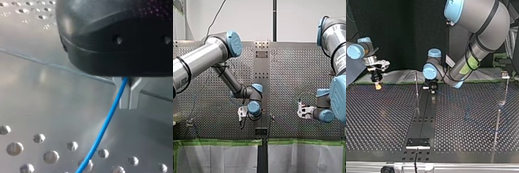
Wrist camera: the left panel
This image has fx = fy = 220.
**Would you say pixel (6,141) sits under 6 cm away from the camera? True or false?**
False.

**Guess how far pixel (6,60) is from the lens. Report lengths in centimeters. Leave out the unit.**
17.7

**depth check: pixel (24,86) beyond pixel (132,159)? True or false?**
True.

**Report the depth difference of pixel (33,73) with respect to pixel (138,152). Report lengths in centimeters. Leave out the unit.**
3.2

**In the actual world, pixel (24,86) is how far from pixel (48,112) in centimeters? Leave out the unit.**
2.8

**What distance is pixel (48,112) from the camera at in centimeters? Leave out the unit.**
14.9

